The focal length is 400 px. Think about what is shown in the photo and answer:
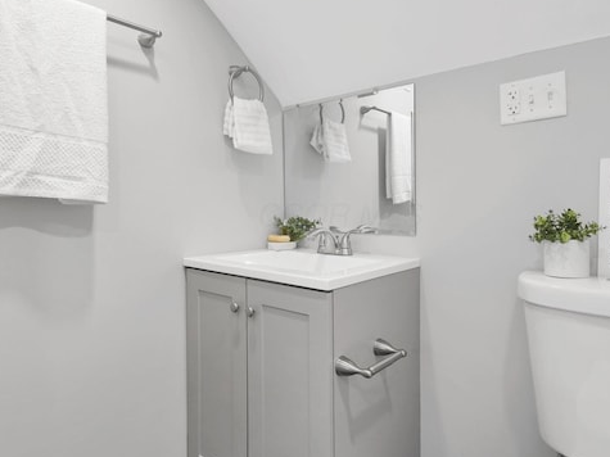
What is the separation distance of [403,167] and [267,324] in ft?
2.31

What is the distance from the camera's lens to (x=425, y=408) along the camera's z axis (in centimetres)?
137

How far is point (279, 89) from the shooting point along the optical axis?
170 centimetres

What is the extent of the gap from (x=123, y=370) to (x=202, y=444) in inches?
15.2

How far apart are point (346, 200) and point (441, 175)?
42cm

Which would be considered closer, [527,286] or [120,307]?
[527,286]

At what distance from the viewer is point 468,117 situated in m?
1.22

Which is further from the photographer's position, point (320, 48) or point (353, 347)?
point (320, 48)

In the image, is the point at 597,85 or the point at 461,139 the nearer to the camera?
the point at 597,85

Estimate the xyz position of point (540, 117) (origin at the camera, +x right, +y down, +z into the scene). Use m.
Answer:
(0.67, -0.32, 1.07)

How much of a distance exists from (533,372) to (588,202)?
475mm

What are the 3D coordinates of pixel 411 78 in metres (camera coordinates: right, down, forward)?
(0.37, -0.52, 1.34)

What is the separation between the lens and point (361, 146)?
4.92 feet

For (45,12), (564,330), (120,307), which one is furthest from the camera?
(120,307)

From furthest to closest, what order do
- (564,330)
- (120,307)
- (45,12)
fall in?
(120,307) > (45,12) > (564,330)

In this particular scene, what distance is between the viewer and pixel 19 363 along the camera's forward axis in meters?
1.15

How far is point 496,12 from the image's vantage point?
3.47 ft

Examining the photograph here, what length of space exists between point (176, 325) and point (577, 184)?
4.44 ft

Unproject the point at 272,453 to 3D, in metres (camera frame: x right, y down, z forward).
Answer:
(-0.09, 0.65, 1.19)

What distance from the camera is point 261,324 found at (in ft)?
3.95

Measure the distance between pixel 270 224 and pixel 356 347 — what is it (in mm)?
799

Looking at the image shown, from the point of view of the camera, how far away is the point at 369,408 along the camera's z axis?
1160 mm

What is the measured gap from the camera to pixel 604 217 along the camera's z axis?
3.22 feet
